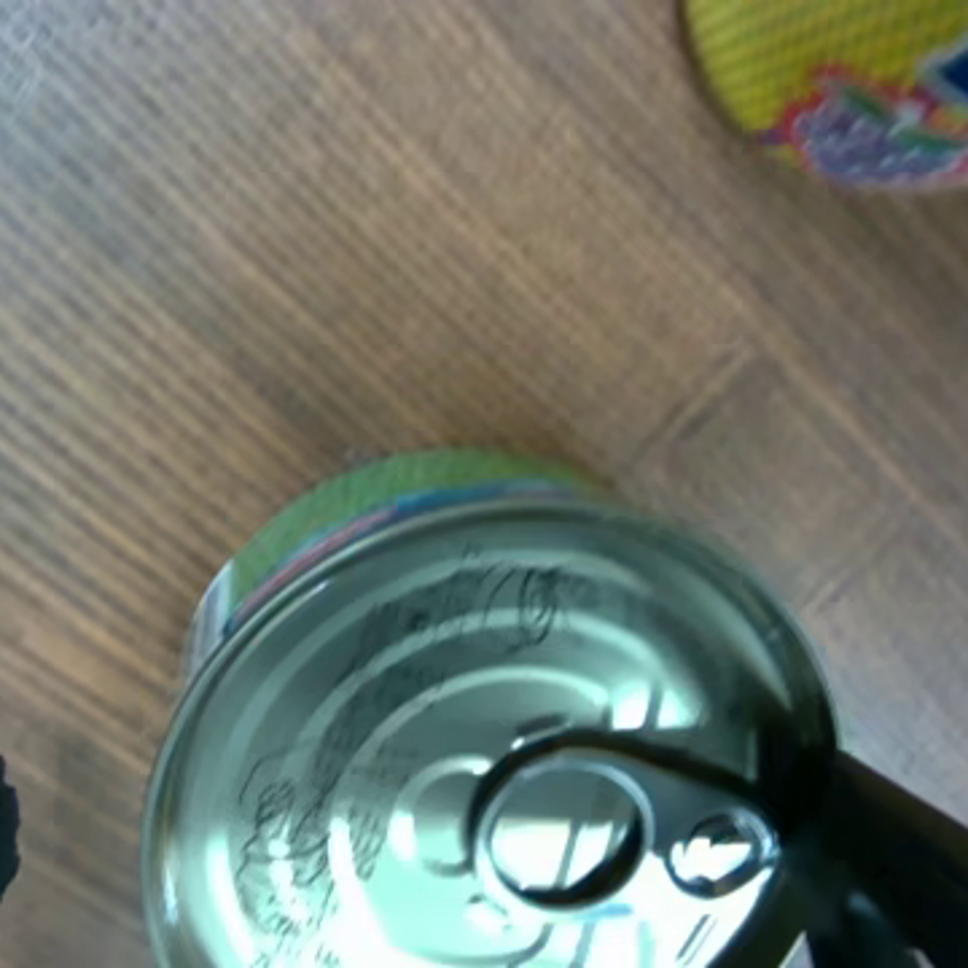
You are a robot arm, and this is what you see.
### Lining up with the tin can at x=896, y=92 — what's the left/right and up/down move for the gripper? No need to be exact. Use a full sentence.
Pointing the fingers straight at the tin can at x=896, y=92 calls for a shift of 0.05 m to the right and 0.07 m up.

### in the cam frame, jaws up or down toward the round metal can at x=461, y=614
Use a full sentence.
Per the wrist feed, pointing the jaws at the round metal can at x=461, y=614 needs a move up.

### Going 0.03 m along the direction the fingers point: short of the tin can at x=896, y=92 still? (Y/N)
N

